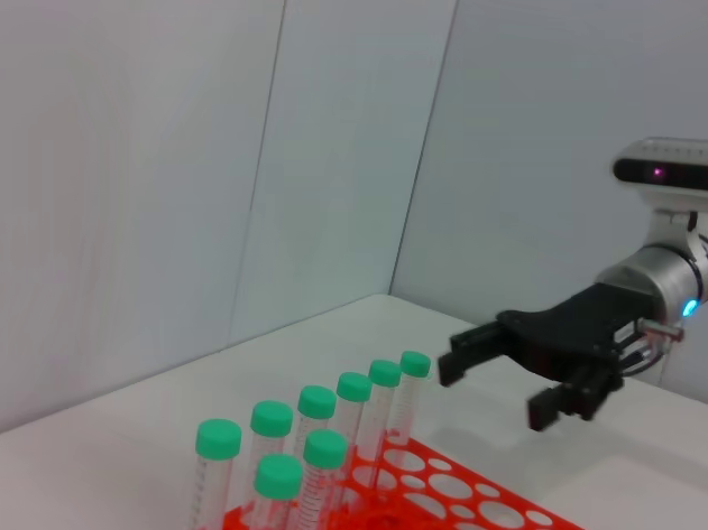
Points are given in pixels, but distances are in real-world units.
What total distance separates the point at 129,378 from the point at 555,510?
14.54 inches

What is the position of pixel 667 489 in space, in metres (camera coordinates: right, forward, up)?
(0.282, 0.623, -0.202)

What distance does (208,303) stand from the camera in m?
0.66

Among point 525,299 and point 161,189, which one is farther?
point 525,299

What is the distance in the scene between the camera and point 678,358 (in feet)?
3.02

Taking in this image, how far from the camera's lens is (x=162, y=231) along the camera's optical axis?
0.58 m

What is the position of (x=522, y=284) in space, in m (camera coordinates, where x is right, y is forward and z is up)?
(0.241, 0.982, -0.027)

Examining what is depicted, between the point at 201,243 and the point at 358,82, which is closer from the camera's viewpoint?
the point at 201,243

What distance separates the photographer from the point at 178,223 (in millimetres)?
591

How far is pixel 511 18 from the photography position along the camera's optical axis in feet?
3.12

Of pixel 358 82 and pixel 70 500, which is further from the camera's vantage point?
pixel 358 82

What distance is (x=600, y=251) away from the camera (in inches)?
36.72

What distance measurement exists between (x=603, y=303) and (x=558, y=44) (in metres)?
0.55

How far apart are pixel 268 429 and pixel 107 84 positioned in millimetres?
285

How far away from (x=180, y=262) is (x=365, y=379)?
264 mm

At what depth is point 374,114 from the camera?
85.2 cm

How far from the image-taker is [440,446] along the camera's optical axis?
0.61 metres
